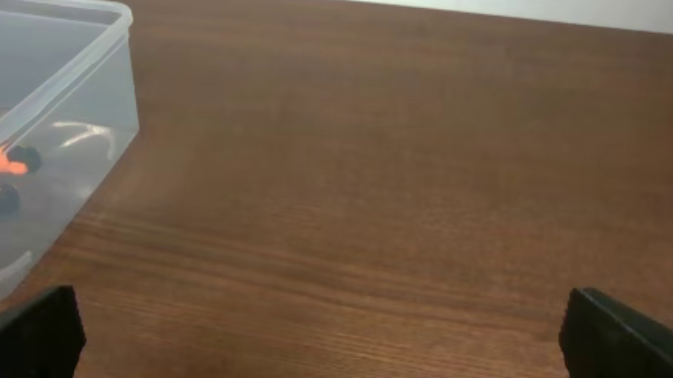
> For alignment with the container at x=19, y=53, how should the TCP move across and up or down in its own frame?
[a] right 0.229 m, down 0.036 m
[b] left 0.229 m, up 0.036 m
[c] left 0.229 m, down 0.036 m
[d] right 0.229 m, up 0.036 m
[c] left 0.229 m, down 0.036 m
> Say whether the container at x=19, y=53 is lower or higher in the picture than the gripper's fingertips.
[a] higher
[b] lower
[a] higher
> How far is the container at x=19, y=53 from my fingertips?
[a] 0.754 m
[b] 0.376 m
[b] 0.376 m
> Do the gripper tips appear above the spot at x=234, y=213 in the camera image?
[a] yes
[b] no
[b] no
